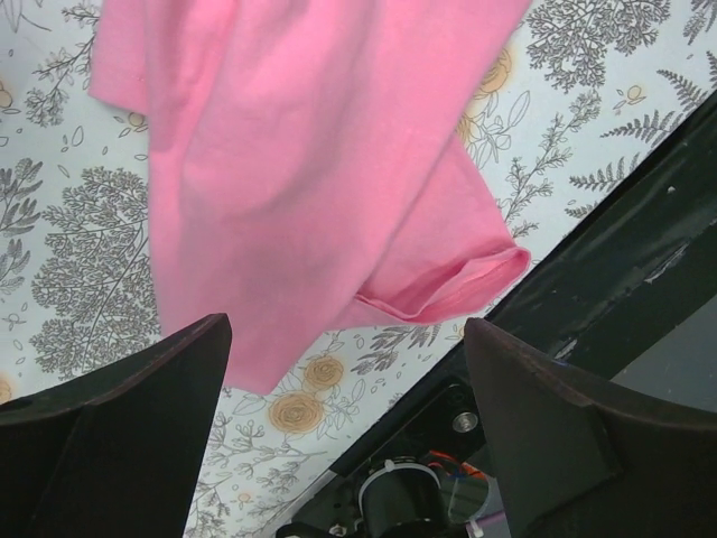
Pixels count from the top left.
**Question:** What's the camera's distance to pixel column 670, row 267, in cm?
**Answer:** 30.0 cm

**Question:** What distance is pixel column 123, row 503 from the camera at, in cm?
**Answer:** 8.1 cm

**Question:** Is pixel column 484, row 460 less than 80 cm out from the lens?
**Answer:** yes

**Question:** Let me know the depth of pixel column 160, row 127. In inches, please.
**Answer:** 8.4 in

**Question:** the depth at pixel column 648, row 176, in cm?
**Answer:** 27.4 cm

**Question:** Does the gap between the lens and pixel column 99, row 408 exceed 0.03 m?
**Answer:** yes

